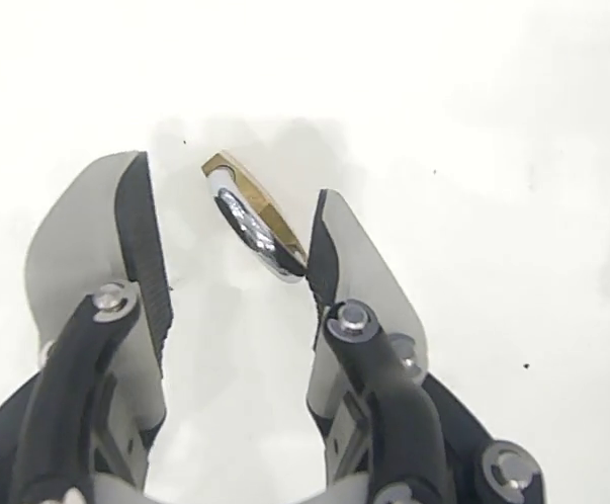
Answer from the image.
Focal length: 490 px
The surface at <236, 265> is how far from the camera (inches)?
=> 7.3 in or so.
Give me the range from the camera to the surface at <317, 150>. [inches]
=> Somewhere near 7.1 in.
3 in — is the surface at <313, 94> closer than that to the camera? Write 1 for yes and 0 for no.
=> 0
Guess how far the surface at <280, 288> is from the lens. [inches]
=> It's roughly 7.5 in from the lens.
Depth reading at the surface at <285, 19> (inches)?
=> 6.6 in.
Quick one: the surface at <503, 488> nearer the lens than the surface at <72, 173>? Write 1 for yes and 0 for no.
=> 1
